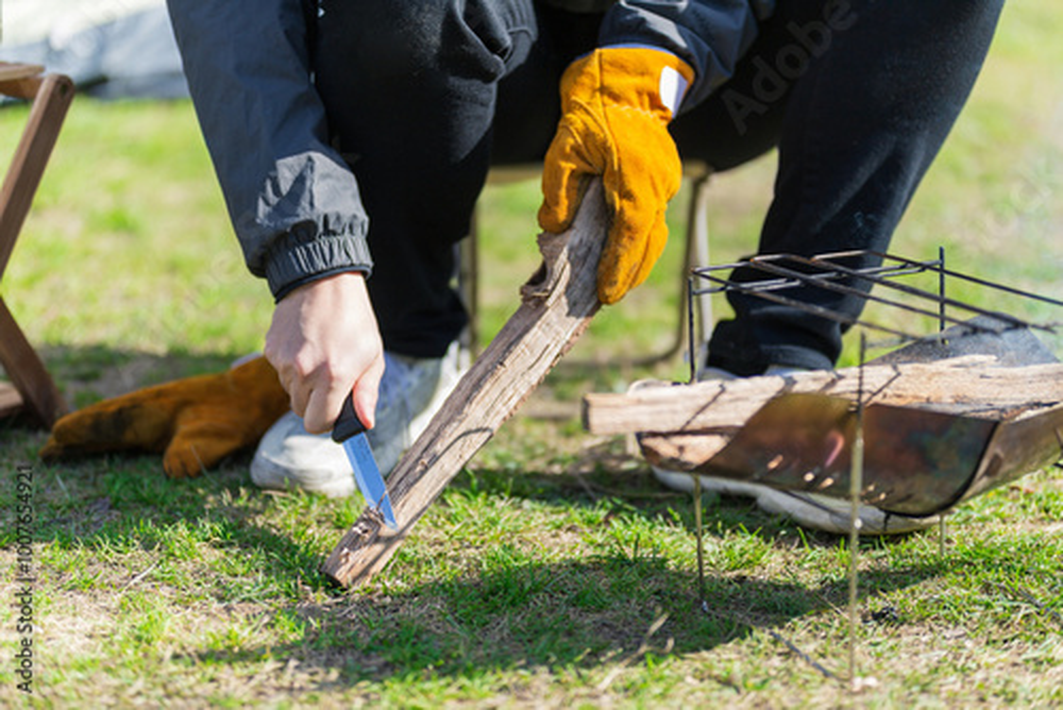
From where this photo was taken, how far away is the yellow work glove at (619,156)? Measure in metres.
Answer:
~1.303 m
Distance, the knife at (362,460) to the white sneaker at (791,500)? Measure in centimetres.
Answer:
~40.9 cm
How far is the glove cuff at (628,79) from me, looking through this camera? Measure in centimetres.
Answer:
~134.5 cm
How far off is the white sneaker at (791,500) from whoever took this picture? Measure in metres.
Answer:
~1.448 m
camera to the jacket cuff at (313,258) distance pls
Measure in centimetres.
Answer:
~125.5 cm
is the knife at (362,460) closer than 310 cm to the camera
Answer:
yes
